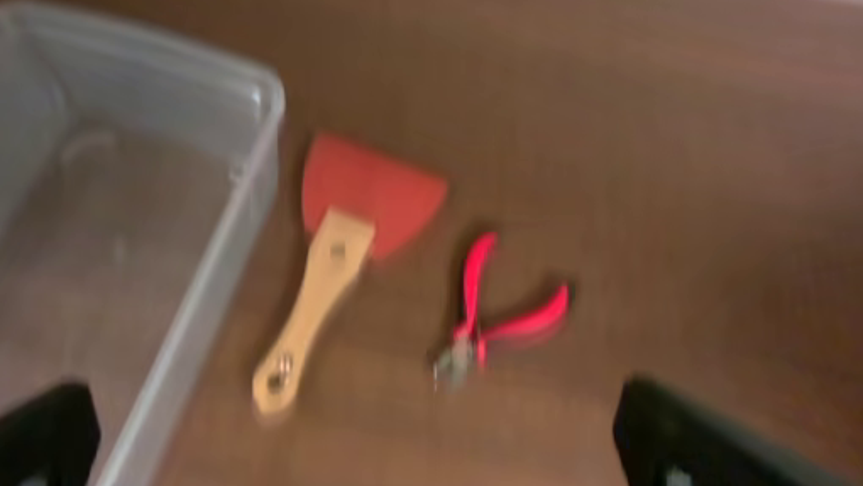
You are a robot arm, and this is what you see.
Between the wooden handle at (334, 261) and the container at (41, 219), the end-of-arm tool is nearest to the wooden handle.
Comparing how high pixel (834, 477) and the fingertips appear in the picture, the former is lower.
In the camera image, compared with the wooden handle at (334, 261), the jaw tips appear lower.
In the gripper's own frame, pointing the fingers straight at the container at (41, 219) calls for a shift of 21.6 cm left and 9.4 cm down.
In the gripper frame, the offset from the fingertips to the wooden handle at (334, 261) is 1.7 cm left, 11.0 cm down and 23.2 cm forward.
